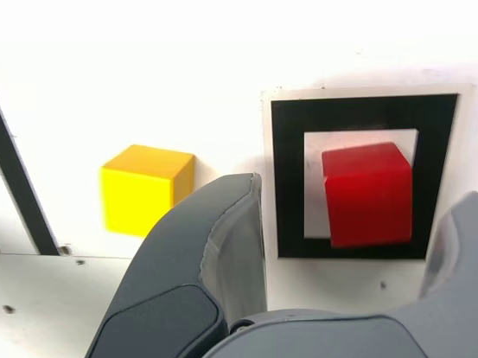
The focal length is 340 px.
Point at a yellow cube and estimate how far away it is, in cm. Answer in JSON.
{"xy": [145, 181], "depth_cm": 17.4}
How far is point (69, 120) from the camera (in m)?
0.21
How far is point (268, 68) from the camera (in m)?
0.18
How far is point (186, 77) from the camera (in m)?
0.19
